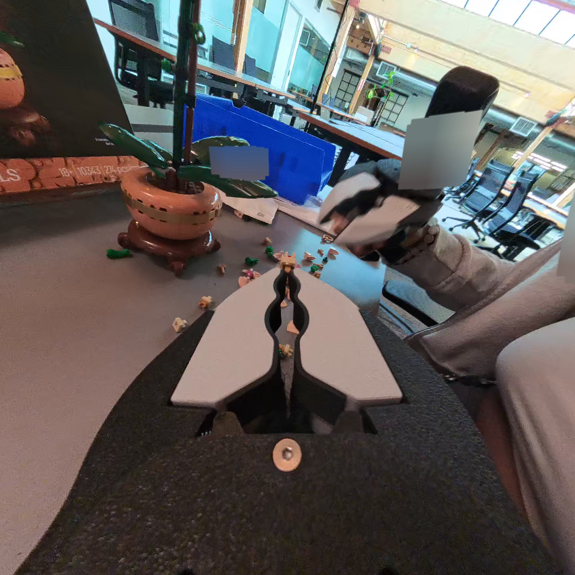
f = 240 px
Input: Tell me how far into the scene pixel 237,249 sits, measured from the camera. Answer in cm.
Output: approx. 30cm
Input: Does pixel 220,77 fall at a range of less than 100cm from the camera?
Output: no
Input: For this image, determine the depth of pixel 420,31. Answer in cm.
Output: approx. 486cm
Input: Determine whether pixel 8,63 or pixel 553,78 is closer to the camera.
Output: pixel 8,63
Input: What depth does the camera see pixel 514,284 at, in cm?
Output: approx. 32cm
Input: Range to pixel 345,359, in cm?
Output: approx. 7cm
